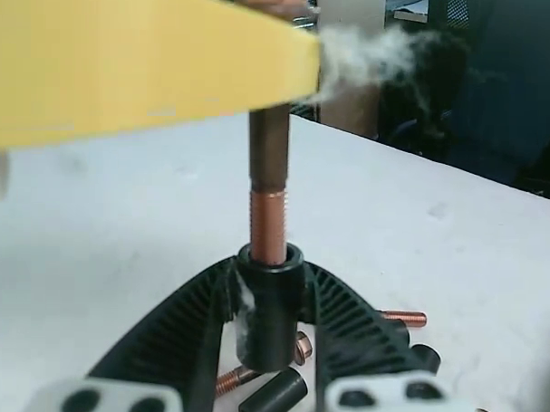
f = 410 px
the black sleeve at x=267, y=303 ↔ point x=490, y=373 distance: 19.2 cm.
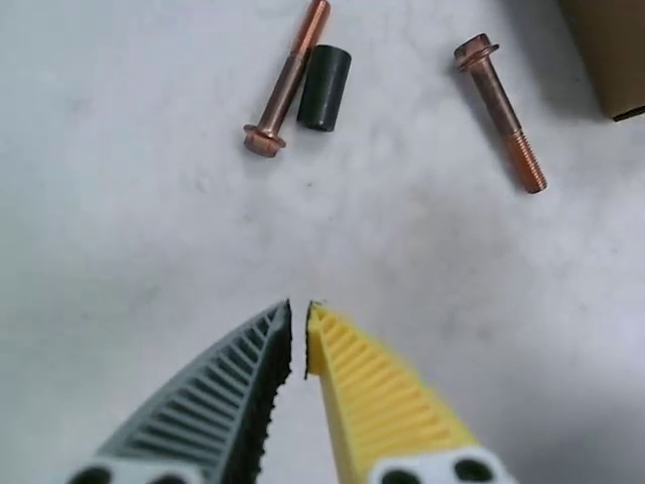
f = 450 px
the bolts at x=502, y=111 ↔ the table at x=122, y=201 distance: 18.8 cm.
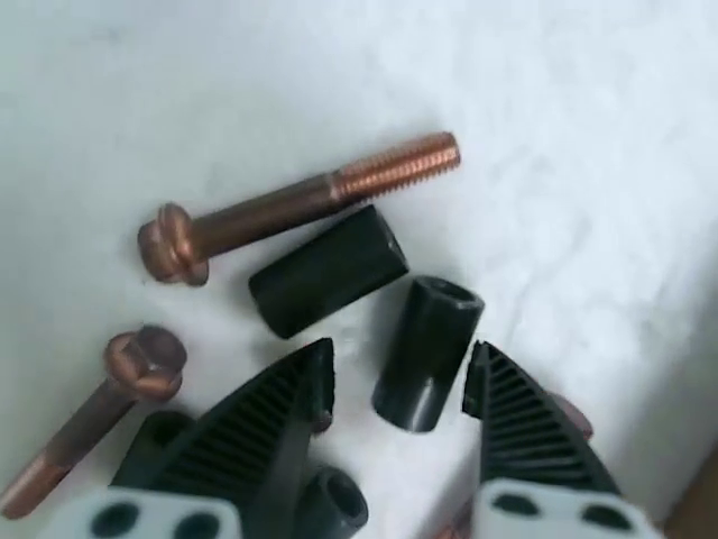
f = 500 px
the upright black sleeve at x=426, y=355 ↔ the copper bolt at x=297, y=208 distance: 4.5 cm.
